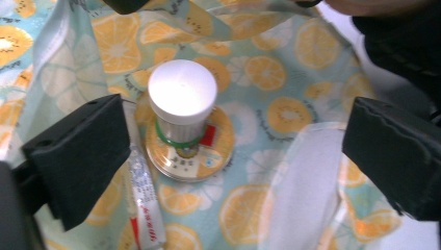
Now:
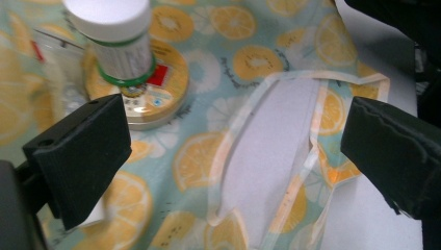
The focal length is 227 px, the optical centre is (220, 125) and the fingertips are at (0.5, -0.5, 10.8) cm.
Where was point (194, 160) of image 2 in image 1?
[237, 211]
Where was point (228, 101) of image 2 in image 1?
[264, 153]
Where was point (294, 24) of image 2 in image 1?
[322, 77]
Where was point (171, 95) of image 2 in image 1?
[220, 155]
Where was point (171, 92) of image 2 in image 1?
[220, 152]
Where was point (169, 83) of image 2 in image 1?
[217, 144]
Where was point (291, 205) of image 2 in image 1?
out of view
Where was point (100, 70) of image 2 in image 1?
[158, 130]
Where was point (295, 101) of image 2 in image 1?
[323, 152]
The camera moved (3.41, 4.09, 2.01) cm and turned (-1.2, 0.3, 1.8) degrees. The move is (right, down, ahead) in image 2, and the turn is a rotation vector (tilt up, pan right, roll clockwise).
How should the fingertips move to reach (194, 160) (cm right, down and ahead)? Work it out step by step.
Match in image 1: (237, 211)
Lens distortion: small
With the camera's turn undone = (237, 211) rotated by (1.2, -0.3, -1.8) degrees = (238, 205)
Shift in y = 205 - 160 = 45 px
Pixels from centre = 205 - 125 = 80 px
Depth = (focal length × move down - pixels from centre × move ahead) / shift = (227 × 4.09 - 80 × 2.01) / 45 = (928.43 - 160.8) / 45 = 767.63 / 45 = 17.1 cm
Right of the camera = (x - centre x) × depth / focal length = (194 - 220) × 17.1 / 227 = -2.0 cm
Down from the camera = (y - centre y) × depth / focal length = (160 - 125) × 17.1 / 227 = 2.6 cm
From the fingertips = (right, down, depth) - fingertips = (-2.0, 2.6, 17.1) - (0.5, -0.5, 10.8) = (-2.5, 3.1, 6.3) cm
If I closed now, would that point be between the fingertips? no
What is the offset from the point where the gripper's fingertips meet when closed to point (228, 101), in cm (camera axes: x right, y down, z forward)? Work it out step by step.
Match in image 1: (264, 153)
Lens distortion: small
With the camera's turn undone = (264, 153) rotated by (1.2, -0.3, -1.8) degrees = (263, 147)
Shift in y = 147 - 101 = 46 px
Pixels from centre = 147 - 125 = 22 px
Depth = (focal length × move down - pixels from centre × move ahead) / shift = (227 × 4.09 - 22 × 2.01) / 46 = (928.43 - 44.22) / 46 = 884.21 / 46 = 19.2 cm
Right of the camera = (x - centre x) × depth / focal length = (228 - 220) × 19.2 / 227 = 0.7 cm
Down from the camera = (y - centre y) × depth / focal length = (101 - 125) × 19.2 / 227 = -2.0 cm
From the fingertips = (right, down, depth) - fingertips = (0.7, -2.0, 19.2) - (0.5, -0.5, 10.8) = (0.2, -1.5, 8.4) cm
If I closed now, would that point be between the fingertips? no
